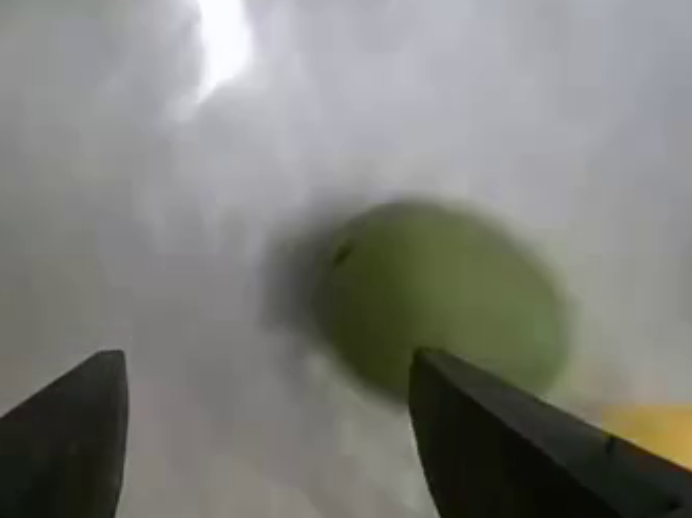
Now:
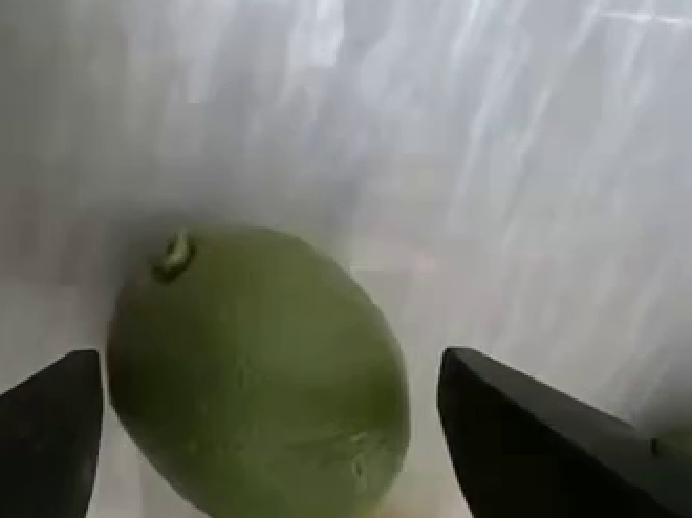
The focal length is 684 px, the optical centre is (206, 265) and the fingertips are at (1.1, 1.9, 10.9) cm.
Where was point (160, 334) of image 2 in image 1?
[358, 307]
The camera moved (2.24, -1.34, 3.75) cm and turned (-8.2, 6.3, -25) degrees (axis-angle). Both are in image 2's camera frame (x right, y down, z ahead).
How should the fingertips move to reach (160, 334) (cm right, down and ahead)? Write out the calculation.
In image 1: (358, 307)
Lens distortion: small
Without the rotation = (358, 307) rotated by (8.2, -6.3, 25) degrees = (272, 255)
Parallax in x = 272 - 160 = 112 px
Pixels from centre = 272 - 206 = 66 px
Depth = (focal length * move right - pixels from centre * move ahead) / parallax = (684 * 2.24 - 66 * 3.75) / 112 = (1532.16 - 247.5) / 112 = 1284.66 / 112 = 11.5 cm
Right of the camera = (x - centre x) * depth / focal length = (160 - 206) * 11.5 / 684 = -0.8 cm
Down from the camera = (y - centre y) * depth / focal length = (334 - 265) * 11.5 / 684 = 1.2 cm
Offset = (right, down, depth) - fingertips = (-0.8, 1.2, 11.5) - (1.1, 1.9, 10.9) = (-1.9, -0.7, 0.6) cm
If I closed now, would that point be between the fingertips? maybe
